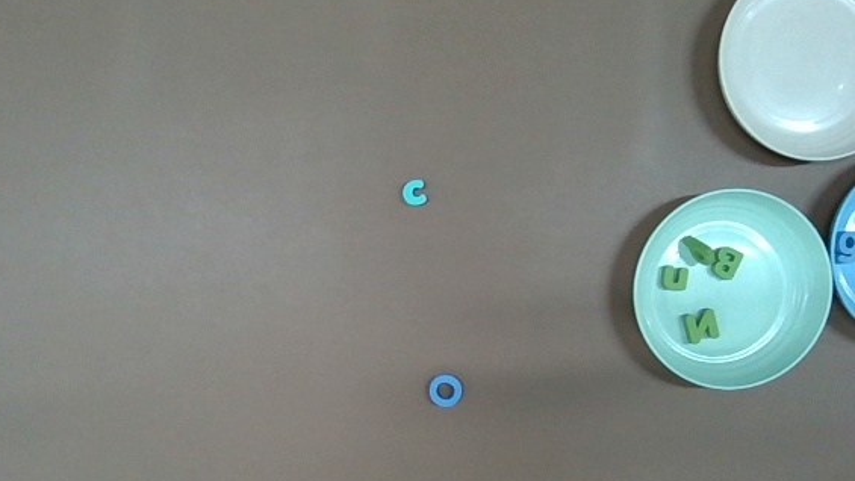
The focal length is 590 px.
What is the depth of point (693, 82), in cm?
58.8
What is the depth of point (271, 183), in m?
0.588
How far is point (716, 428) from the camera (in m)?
0.609
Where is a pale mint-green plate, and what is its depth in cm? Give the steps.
Pixel: (772, 309)
Endpoints: (733, 189), (733, 387)
Apparent size = 387 − 189 = 198 px
True size ≈ 19.9 cm
Depth = focal length × true size / apparent size = 590 × 19.9 / 198 = 59.3 cm
